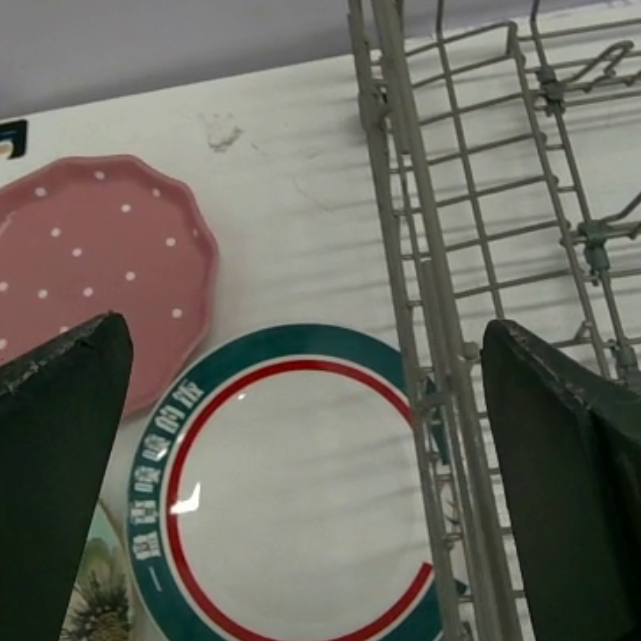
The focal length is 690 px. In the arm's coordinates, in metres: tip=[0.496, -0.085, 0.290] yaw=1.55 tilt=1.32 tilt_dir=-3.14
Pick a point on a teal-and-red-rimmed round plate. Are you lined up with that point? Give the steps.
Teal-and-red-rimmed round plate: pixel (276, 529)
Where the gripper would land if lowered straight down: (367, 483)
Error right in the image ≈ -0.052 m
Error up in the image ≈ -0.024 m
Image right, in the arm's axes = (cos(yaw), sin(yaw)) = (cos(1.55), sin(1.55)) = (0.021, 1.000)
Image up, in the arm's axes = (-sin(yaw), cos(yaw)) = (-1.000, 0.021)
Move = error right × image right + error up × image up = -0.052 × (0.021, 1.000) + (-0.024) × (-1.000, 0.021) = (0.023, -0.053) m
Goal = tip + move = (0.496, -0.085) + (0.023, -0.053) = (0.519, -0.138) m
Length of the move = √(0.023² + (-0.053)²) = 0.058 m
Lined up (within 0.02 m)? 0.058 ≥ 0.02, so no
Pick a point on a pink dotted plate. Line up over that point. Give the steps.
Pink dotted plate: pixel (88, 237)
Where the gripper would land if lowered straight down: (367, 483)
Error right in the image ≈ -0.187 m
Error up in the image ≈ 0.161 m
Image right, in the arm's axes = (cos(yaw), sin(yaw)) = (cos(1.55), sin(1.55)) = (0.021, 1.000)
Image up, in the arm's axes = (-sin(yaw), cos(yaw)) = (-1.000, 0.021)
Move = error right × image right + error up × image up = -0.187 × (0.021, 1.000) + 0.161 × (-1.000, 0.021) = (-0.165, -0.184) m
Goal = tip + move = (0.496, -0.085) + (-0.165, -0.184) = (0.331, -0.269) m
Length of the move = √((-0.165)² + (-0.184)²) = 0.247 m
Lined up to begin with (within 0.02 m)? 0.247 ≥ 0.02, so no
